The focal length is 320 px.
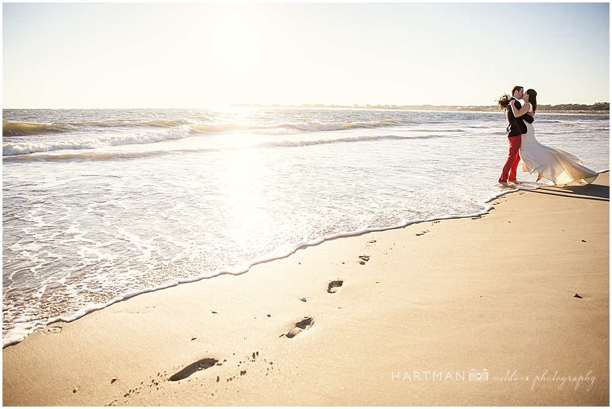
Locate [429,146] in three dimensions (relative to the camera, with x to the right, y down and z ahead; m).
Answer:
(4.85, -2.27, 12.66)

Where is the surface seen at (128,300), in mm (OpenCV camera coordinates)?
(-1358, 736, 2480)

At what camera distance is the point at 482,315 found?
7.20 ft

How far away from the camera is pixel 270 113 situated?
49656 mm

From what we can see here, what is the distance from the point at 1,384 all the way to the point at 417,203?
15.5ft

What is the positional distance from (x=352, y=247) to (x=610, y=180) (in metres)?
6.47

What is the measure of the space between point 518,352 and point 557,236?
2.40 meters

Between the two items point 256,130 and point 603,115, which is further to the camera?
point 603,115

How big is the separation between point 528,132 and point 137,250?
23.5 feet

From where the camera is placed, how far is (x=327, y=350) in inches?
75.5

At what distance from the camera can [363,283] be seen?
2668 mm

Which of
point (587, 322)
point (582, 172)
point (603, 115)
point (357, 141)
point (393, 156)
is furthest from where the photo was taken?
point (603, 115)

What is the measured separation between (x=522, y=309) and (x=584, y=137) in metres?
19.3

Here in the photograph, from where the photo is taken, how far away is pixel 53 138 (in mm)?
14273

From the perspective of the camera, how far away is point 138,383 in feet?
5.69

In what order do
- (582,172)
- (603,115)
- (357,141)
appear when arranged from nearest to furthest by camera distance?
(582,172) < (357,141) < (603,115)

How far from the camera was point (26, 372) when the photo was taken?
1.86 m

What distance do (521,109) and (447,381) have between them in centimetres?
629

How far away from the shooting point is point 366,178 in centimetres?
664

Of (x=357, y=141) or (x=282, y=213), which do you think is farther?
(x=357, y=141)

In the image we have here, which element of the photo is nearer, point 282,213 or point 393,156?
point 282,213

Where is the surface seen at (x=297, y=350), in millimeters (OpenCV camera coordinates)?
(-53, 868, 1929)

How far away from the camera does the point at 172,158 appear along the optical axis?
31.2 ft
